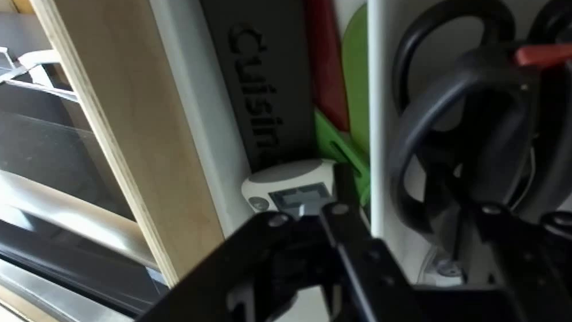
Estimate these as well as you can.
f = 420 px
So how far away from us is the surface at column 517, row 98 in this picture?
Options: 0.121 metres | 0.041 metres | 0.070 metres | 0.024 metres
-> 0.121 metres
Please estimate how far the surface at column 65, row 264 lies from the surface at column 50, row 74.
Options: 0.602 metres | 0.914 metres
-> 0.602 metres
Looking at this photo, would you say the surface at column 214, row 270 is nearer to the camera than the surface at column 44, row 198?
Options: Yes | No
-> Yes
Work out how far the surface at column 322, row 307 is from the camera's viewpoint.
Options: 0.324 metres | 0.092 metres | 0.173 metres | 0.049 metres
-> 0.324 metres
